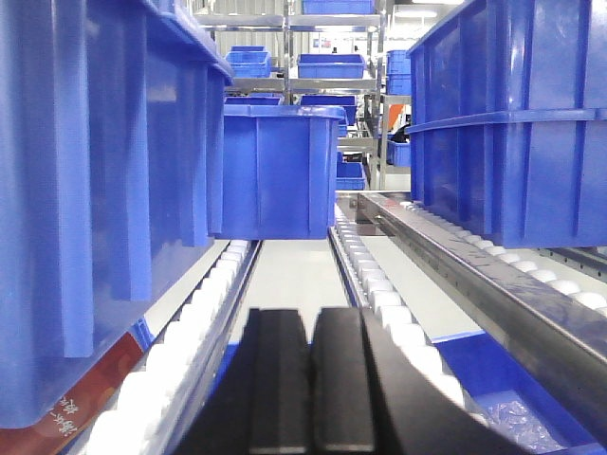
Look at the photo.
1. Point [587, 122] — depth in inches? Just the number.
22.5
2. Compute the depth of point [530, 28] in camera coordinates. I need it in inches. Just the number.
21.7
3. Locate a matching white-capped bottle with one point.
Not in frame
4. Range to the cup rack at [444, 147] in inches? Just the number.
Cup rack not found
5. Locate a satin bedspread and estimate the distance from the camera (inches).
Not in view
6. Is there a rack in this image?
Yes
